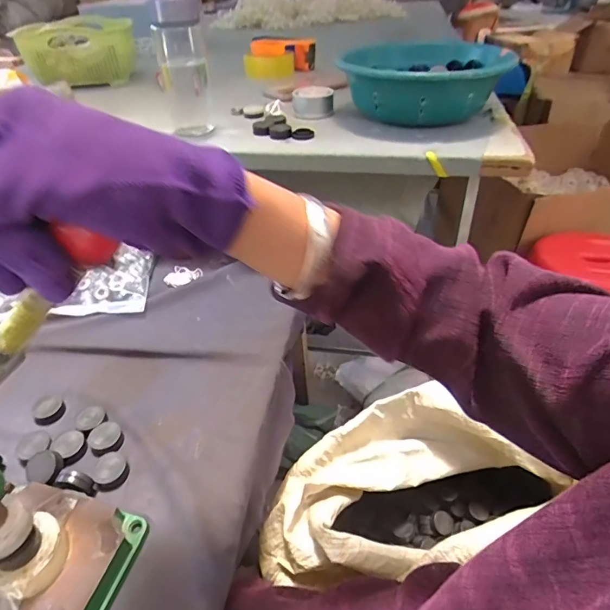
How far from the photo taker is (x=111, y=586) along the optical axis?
14.08 inches

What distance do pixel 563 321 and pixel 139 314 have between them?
1.747 ft

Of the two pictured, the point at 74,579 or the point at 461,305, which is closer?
the point at 461,305

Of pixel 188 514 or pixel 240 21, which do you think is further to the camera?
pixel 240 21

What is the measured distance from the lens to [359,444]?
67.6cm

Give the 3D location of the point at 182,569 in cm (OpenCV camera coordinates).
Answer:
(-10.4, 22.3, 36.5)

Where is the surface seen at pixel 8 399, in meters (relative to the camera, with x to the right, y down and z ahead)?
(-0.349, 0.111, 0.511)

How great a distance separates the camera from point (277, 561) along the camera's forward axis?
0.54 metres

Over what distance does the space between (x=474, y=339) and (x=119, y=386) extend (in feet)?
1.35

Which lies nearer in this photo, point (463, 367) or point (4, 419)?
point (463, 367)

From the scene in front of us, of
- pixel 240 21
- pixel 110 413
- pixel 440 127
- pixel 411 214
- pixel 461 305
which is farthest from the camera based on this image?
pixel 240 21

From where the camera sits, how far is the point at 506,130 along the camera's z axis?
627 millimetres

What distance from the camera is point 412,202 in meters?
0.80

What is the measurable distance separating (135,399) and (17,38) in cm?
87.4

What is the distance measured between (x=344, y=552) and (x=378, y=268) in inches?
15.02

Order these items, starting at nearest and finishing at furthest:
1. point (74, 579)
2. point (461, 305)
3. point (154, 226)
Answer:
point (154, 226), point (461, 305), point (74, 579)

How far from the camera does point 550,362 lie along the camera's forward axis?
0.25 meters

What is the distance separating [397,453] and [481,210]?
810mm

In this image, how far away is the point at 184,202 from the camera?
0.640 feet

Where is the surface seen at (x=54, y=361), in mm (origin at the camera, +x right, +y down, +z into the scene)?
(-317, 72, 549)

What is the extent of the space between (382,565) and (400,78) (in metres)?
0.61

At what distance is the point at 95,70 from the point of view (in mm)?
934

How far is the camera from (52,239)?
7.60 inches
